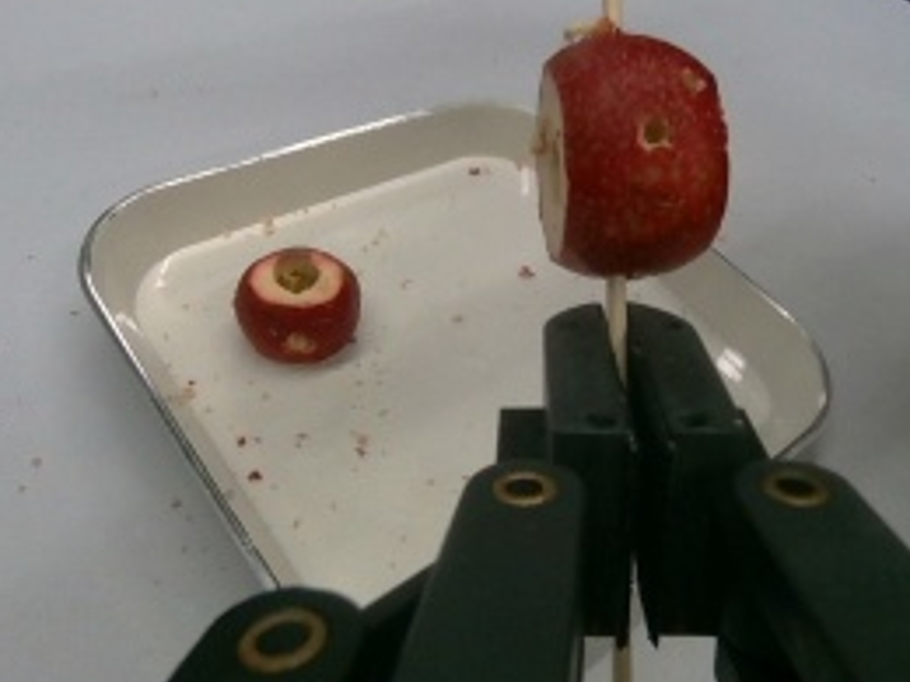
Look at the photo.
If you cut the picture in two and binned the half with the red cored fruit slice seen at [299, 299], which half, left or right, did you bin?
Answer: Left
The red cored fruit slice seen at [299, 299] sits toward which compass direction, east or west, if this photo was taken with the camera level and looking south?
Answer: East
